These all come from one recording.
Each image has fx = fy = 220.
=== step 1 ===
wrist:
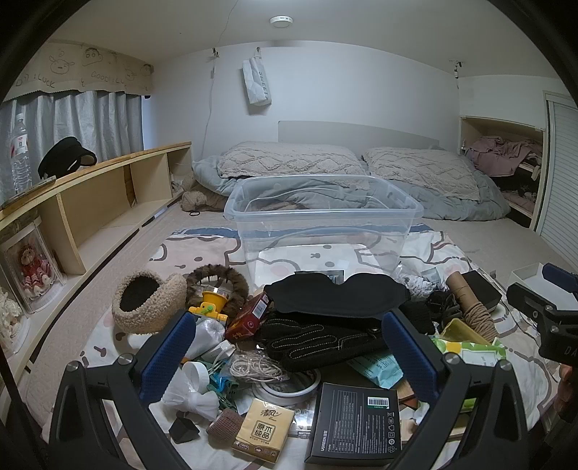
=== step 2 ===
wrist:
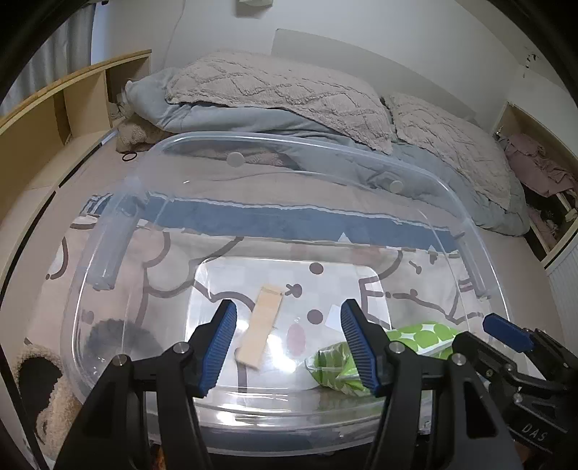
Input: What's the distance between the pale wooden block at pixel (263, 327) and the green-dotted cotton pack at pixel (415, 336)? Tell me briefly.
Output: Best guess: 19.3 cm.
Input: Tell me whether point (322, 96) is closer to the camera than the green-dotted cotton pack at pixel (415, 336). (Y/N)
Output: N
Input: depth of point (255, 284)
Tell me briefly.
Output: Estimated at 33.5 cm.
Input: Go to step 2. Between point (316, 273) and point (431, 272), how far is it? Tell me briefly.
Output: Estimated: 26.0 cm.
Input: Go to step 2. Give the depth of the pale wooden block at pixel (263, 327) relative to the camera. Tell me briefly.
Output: Approximately 28.2 cm.
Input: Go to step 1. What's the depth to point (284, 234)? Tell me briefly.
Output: Estimated at 39.5 cm.
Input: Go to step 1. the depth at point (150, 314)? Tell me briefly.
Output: Close to 29.1 cm.
